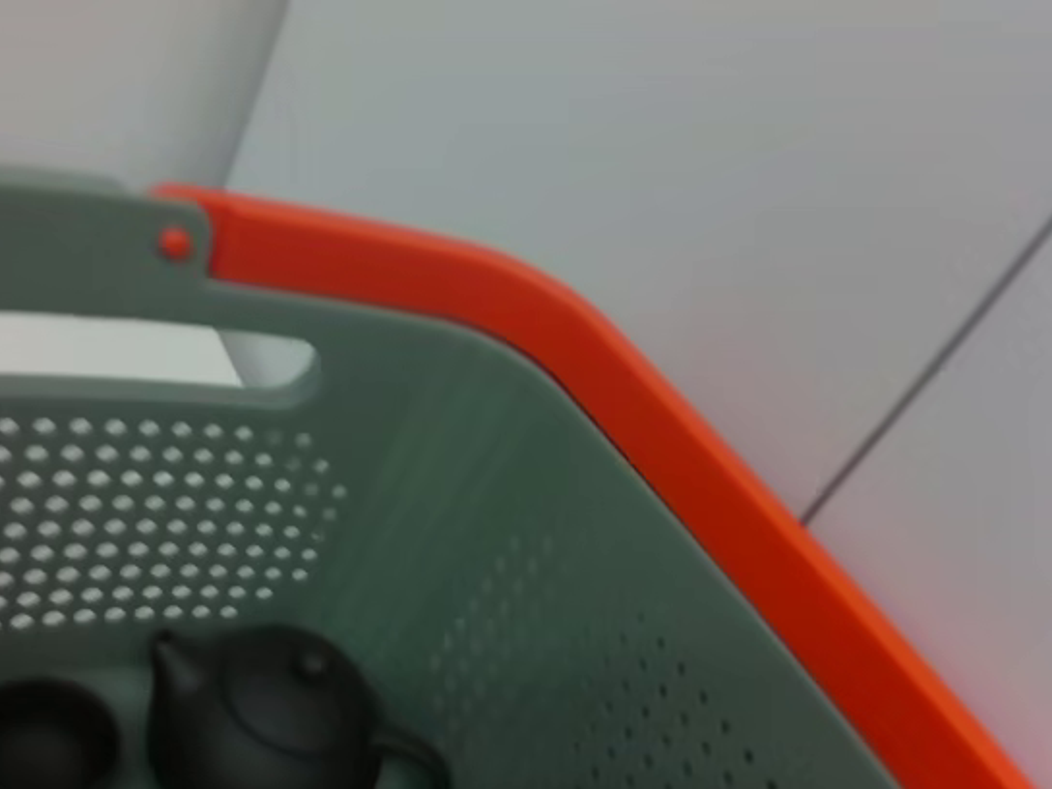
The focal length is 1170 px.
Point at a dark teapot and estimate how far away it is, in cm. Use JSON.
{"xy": [271, 743], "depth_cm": 36.5}
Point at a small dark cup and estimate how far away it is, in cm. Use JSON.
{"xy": [39, 739], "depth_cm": 36.6}
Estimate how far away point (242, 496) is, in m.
0.376
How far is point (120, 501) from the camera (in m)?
0.356
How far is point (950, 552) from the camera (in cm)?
32.3
